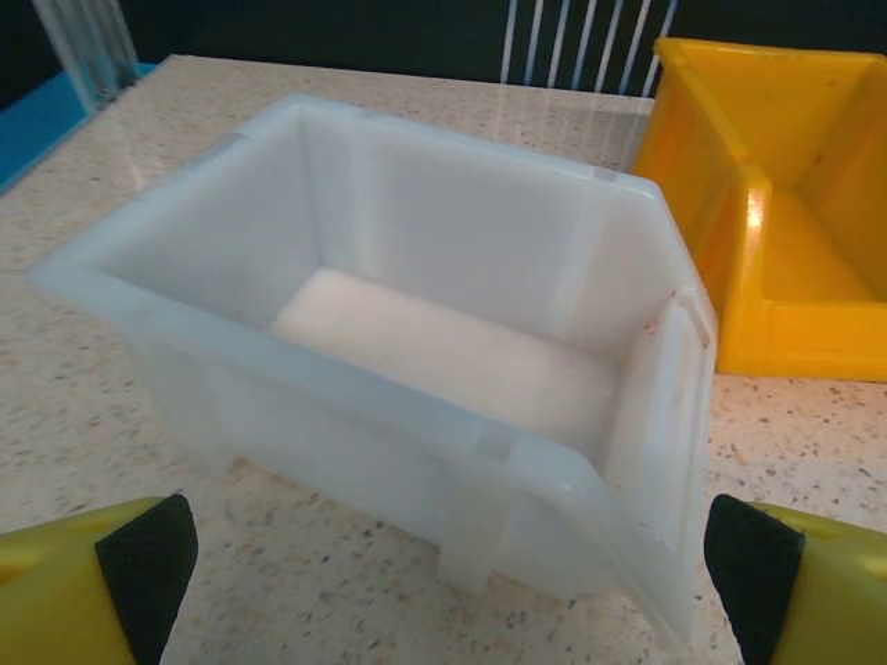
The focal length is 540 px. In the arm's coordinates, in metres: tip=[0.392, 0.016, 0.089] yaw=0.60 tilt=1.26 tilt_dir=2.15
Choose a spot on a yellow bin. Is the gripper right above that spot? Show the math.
Yellow bin: at (765, 146)
Going straight down, the gripper lands at: (429, 655)
Gap right in the image ~ 0.182 m
Gap up in the image ~ 0.251 m
Image right, in the arm's axes = (cos(yaw), sin(yaw)) = (cos(0.60), sin(0.60)) = (0.825, 0.565)
Image up, in the arm's axes = (-sin(yaw), cos(yaw)) = (-0.565, 0.825)
Move = gap right * image right + gap up * image up = 0.182 * (0.825, 0.565) + 0.251 * (-0.565, 0.825) = (0.008, 0.310) m
Target = tip + move = (0.392, 0.016) + (0.008, 0.310) = (0.400, 0.326) m
Distance to move = sqrt(0.008**2 + 0.310**2) = 0.310 m
Lined up (within 0.02 m)? 0.310 >= 0.02, so no
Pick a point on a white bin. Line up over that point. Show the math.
White bin: at (491, 384)
Going straight down, the gripper lands at: (429, 655)
Gap right in the image ~ 0.021 m
Gap up in the image ~ 0.097 m
Image right, in the arm's axes = (cos(yaw), sin(yaw)) = (cos(0.60), sin(0.60)) = (0.825, 0.565)
Image up, in the arm's axes = (-sin(yaw), cos(yaw)) = (-0.565, 0.825)
Move = gap right * image right + gap up * image up = 0.021 * (0.825, 0.565) + 0.097 * (-0.565, 0.825) = (-0.037, 0.092) m
Target = tip + move = (0.392, 0.016) + (-0.037, 0.092) = (0.355, 0.108) m
Distance to move = sqrt((-0.037)**2 + 0.092**2) = 0.099 m
Lined up to begin with (within 0.02 m)? 0.099 >= 0.02, so no
